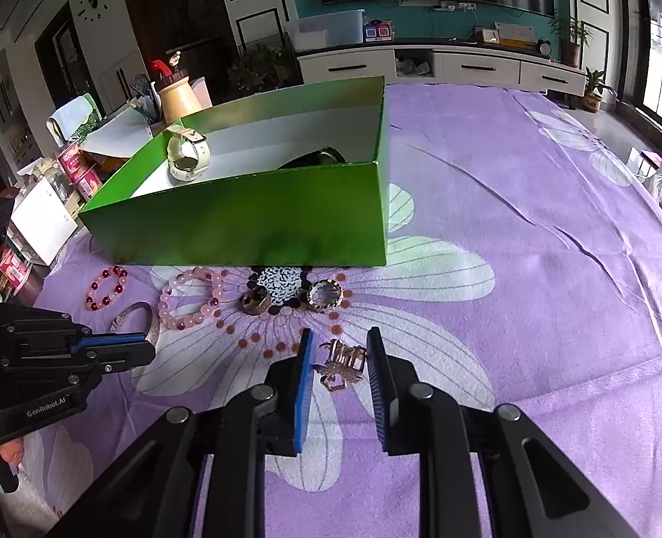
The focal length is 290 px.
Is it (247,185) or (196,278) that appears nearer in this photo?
(247,185)

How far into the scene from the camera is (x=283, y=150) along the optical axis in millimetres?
318

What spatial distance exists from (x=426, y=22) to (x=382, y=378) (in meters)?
2.20

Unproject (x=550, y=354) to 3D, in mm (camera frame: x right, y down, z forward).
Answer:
(118, 47, 119)

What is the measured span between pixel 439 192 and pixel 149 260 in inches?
10.18

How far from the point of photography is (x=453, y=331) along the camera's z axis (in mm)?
144

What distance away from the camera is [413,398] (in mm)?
75

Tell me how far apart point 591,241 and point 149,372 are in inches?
13.33

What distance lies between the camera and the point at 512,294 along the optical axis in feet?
0.49

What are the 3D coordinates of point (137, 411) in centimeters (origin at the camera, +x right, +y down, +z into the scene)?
(-12.7, 9.3, 14.1)

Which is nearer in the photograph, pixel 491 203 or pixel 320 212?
pixel 320 212

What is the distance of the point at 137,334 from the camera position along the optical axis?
16.6 centimetres

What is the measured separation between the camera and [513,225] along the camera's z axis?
0.18 m

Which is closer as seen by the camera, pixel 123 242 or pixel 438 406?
pixel 438 406

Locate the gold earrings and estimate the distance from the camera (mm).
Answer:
[342,362], 116 mm

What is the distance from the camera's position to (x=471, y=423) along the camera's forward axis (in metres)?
0.07

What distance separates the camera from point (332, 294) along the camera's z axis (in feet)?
0.57

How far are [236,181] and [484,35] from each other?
2.15 metres
